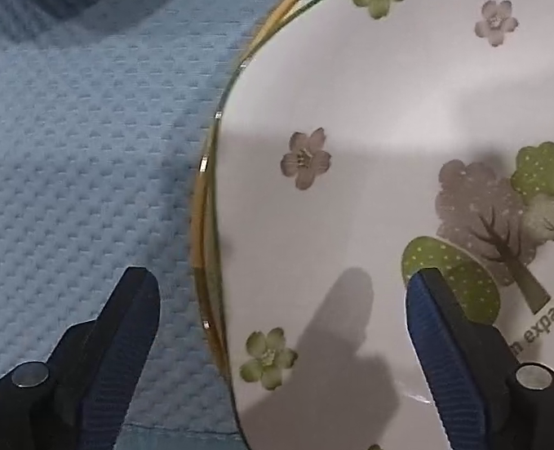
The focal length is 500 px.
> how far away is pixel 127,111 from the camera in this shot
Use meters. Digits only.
0.154
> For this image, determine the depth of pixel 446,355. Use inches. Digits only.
3.5
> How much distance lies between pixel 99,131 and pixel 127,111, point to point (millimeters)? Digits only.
12
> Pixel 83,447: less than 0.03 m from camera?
No
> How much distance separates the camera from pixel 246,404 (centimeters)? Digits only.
11.5
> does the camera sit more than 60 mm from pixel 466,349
Yes
